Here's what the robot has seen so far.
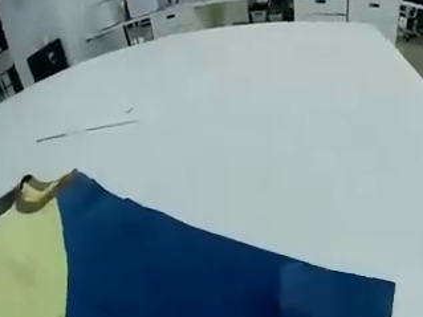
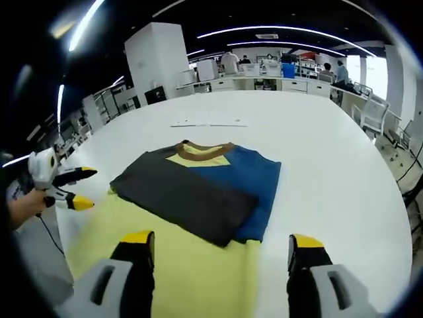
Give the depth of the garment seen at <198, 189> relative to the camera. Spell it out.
twenty-two centimetres
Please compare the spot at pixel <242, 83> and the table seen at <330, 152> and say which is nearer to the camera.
the table seen at <330, 152>
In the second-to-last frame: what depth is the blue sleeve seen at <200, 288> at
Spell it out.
eighteen centimetres
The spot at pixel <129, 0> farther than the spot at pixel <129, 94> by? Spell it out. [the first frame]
one hundred fifty-seven centimetres
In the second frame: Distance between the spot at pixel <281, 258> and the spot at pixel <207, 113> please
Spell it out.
fifty-five centimetres
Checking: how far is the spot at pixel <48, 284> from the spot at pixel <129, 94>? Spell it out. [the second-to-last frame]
forty-one centimetres
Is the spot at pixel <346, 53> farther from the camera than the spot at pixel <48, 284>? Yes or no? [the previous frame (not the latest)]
yes
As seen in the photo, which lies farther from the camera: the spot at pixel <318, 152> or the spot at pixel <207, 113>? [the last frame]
the spot at pixel <207, 113>
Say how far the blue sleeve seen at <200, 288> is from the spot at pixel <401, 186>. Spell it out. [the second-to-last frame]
twenty centimetres
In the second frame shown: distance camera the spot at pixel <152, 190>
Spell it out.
twenty-four centimetres
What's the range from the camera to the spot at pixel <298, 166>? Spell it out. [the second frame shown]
twenty-three centimetres
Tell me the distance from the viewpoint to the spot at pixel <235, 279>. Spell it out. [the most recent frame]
twelve centimetres
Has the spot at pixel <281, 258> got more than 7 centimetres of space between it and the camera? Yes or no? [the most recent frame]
yes
